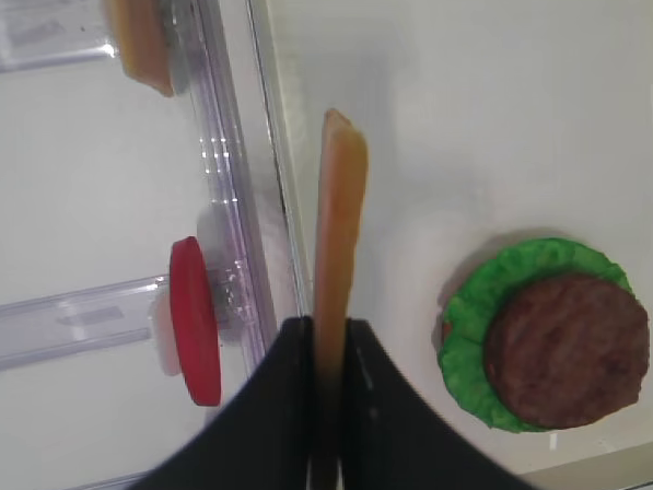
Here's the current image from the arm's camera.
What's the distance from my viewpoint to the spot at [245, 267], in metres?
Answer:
About 0.298 metres from the camera.
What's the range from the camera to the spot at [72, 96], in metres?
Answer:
Depth: 0.266 metres.
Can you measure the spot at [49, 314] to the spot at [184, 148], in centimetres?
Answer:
About 11.4 centimetres.
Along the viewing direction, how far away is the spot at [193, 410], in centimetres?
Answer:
It's about 31.5 centimetres away.
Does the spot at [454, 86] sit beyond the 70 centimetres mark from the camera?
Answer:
No
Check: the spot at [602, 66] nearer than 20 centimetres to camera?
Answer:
No
